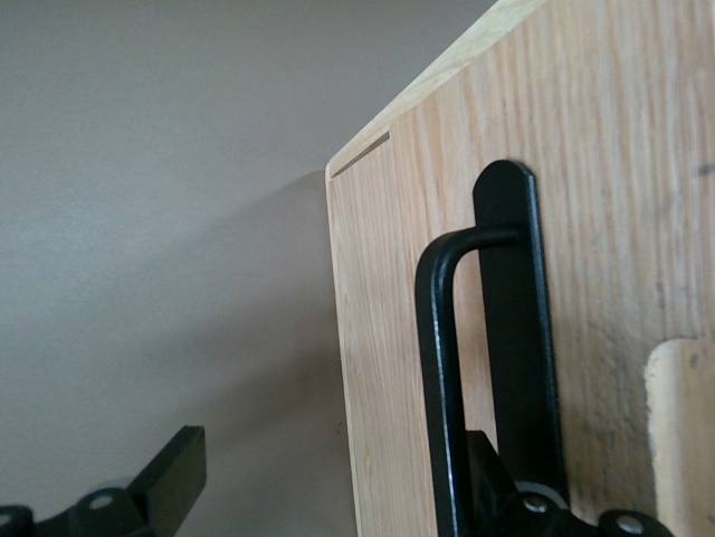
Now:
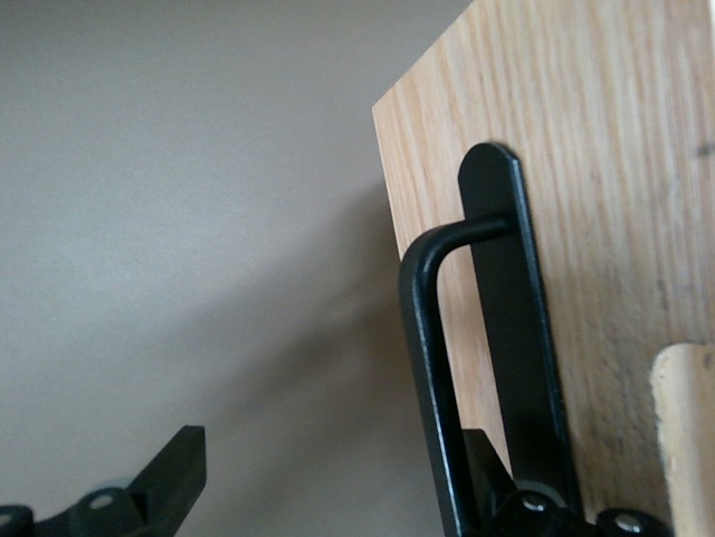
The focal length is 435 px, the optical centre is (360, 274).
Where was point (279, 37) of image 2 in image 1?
[146, 40]
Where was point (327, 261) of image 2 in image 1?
[173, 283]
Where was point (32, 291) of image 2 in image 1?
out of view
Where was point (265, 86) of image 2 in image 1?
[122, 88]
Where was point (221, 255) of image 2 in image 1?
[44, 264]
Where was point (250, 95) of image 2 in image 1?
[103, 95]
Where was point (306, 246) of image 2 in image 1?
[150, 265]
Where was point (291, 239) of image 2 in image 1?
[132, 256]
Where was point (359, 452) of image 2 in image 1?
hidden
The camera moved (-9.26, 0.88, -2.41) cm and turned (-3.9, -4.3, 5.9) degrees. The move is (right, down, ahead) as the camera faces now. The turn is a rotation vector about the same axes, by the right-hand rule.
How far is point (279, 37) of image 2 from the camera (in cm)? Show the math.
In image 1: (146, 40)
Lens distortion: small
With the camera's turn undone = (146, 40) rotated by (3.9, 4.3, -5.9) degrees = (154, 32)
Disparity in x = 154 - 279 = -125 px
Pixels from centre = 154 - 360 = -206 px
Depth = (focal length · move right - pixels from centre · move ahead) / disparity = (435 · (-9.26) - (-206) · (-2.41)) / (-125) = (-4028.1 - 496.46) / (-125) = -4524.56 / (-125) = 36.2 cm
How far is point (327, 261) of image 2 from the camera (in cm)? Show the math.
In image 1: (173, 283)
Lens distortion: small
With the camera's turn undone = (173, 283) rotated by (3.9, 4.3, -5.9) degrees = (211, 271)
Disparity in x = 211 - 327 = -116 px
Pixels from centre = 211 - 360 = -149 px
Depth = (focal length · move right - pixels from centre · move ahead) / disparity = (435 · (-9.26) - (-149) · (-2.41)) / (-116) = (-4028.1 - 359.09) / (-116) = -4387.19 / (-116) = 37.8 cm
